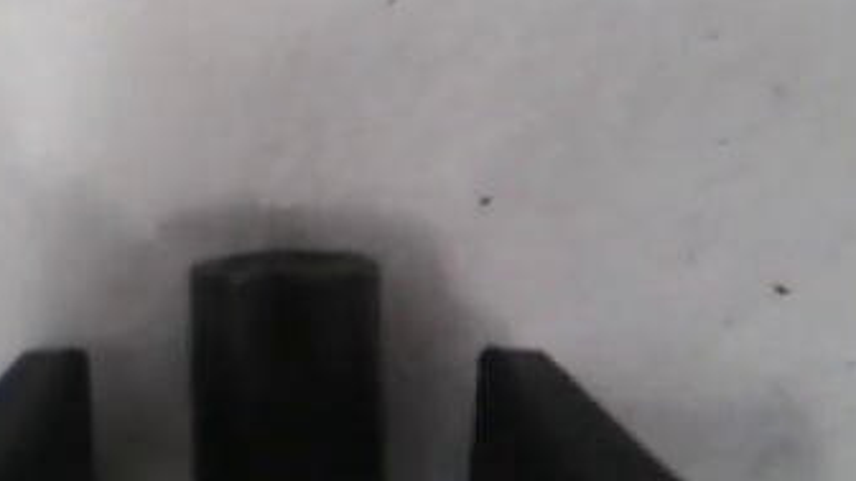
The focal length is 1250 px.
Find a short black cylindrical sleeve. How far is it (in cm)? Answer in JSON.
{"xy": [289, 477], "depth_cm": 10.6}
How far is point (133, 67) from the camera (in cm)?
12.0
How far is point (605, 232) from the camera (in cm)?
12.2
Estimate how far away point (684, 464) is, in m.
0.123
